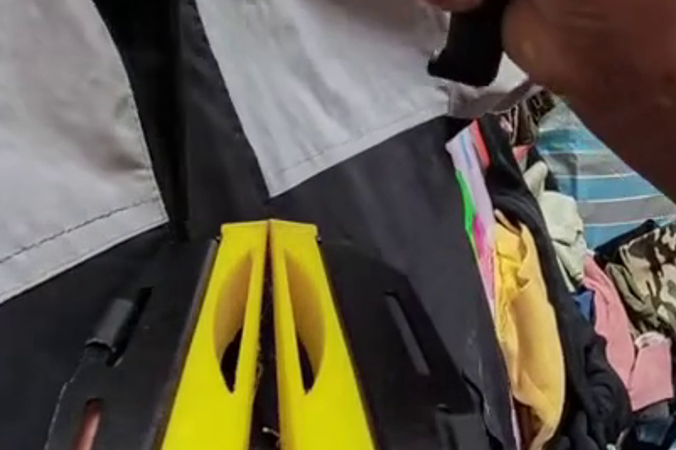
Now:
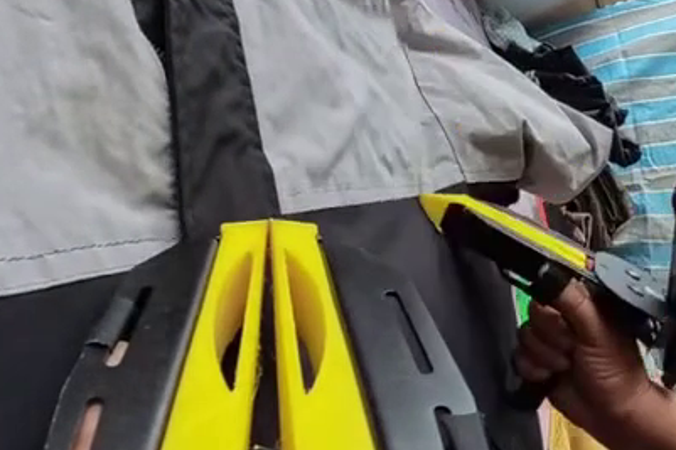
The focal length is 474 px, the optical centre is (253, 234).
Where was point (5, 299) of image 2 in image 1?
out of view
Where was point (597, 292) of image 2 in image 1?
moved
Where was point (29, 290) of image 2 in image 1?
[11, 296]
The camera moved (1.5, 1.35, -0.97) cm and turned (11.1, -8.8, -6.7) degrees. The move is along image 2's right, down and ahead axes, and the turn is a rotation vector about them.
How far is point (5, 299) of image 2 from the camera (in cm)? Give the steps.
In image 1: out of view, so can't triangulate
Estimated depth ≈ 10.6 cm
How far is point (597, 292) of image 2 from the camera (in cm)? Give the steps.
In image 1: it moved, so can't triangulate
Estimated depth ≈ 25.0 cm
